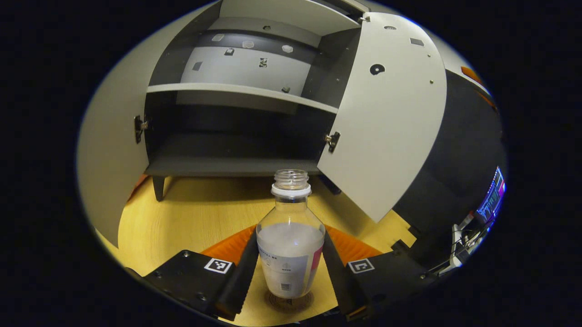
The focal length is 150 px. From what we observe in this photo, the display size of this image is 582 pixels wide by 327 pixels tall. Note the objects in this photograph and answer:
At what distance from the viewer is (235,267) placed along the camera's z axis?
0.224 feet

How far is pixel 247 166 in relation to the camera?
31.2 centimetres

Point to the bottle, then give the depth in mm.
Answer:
[291, 245], 97 mm

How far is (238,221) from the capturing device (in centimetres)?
29.1

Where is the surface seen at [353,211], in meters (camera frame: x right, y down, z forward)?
(0.203, 0.167, 0.418)

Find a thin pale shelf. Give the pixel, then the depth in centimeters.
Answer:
(240, 90), 22.6 centimeters

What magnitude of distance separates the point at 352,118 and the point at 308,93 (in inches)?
10.87

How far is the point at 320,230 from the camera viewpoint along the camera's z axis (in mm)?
115

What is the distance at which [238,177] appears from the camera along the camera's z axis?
43.5 centimetres

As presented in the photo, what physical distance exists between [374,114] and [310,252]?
28.6cm

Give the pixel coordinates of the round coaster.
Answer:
[289,301]

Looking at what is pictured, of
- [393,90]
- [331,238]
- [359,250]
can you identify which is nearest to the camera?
[359,250]

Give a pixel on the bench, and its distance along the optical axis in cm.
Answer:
(199, 213), 27.4 cm

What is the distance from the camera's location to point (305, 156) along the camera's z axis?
0.449 meters

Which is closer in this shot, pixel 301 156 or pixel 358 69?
pixel 358 69

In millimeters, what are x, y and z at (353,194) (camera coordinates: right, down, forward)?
(133, 68, 281)

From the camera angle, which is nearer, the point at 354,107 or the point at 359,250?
the point at 359,250

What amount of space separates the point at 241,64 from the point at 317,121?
1.206 feet

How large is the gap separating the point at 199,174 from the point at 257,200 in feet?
0.573

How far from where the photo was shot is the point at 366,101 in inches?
9.93

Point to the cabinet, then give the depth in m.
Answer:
[236,136], 0.467 m

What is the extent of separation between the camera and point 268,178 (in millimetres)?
472
